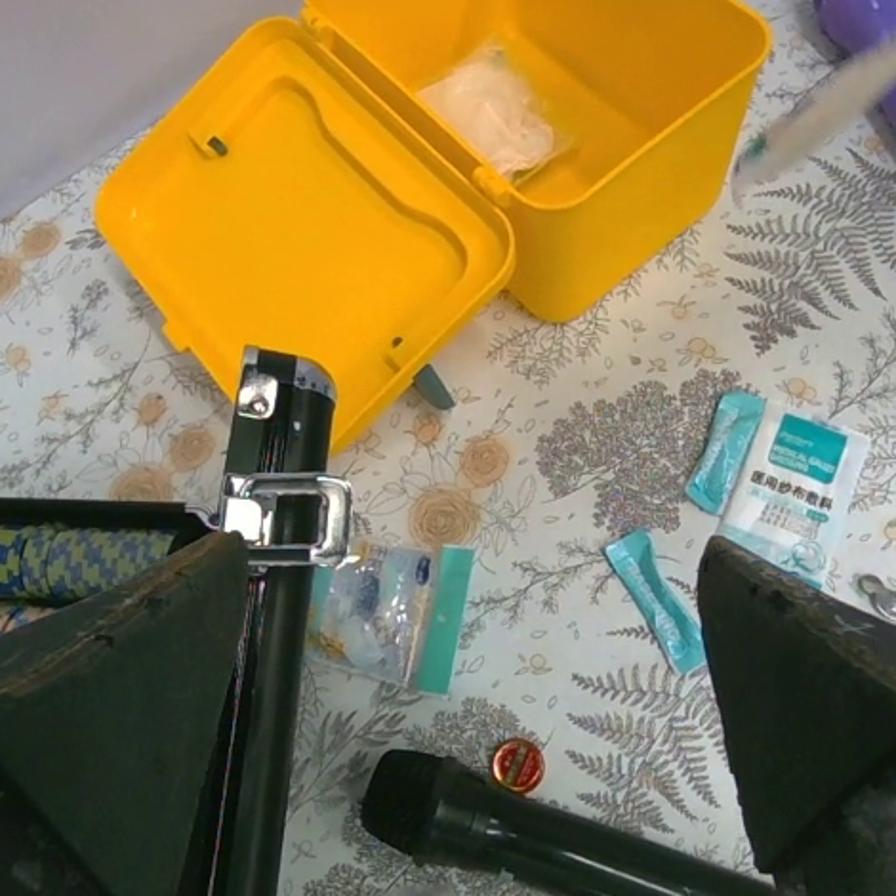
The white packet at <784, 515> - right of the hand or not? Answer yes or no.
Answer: yes
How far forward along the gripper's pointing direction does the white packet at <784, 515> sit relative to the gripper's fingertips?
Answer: around 17.1 cm
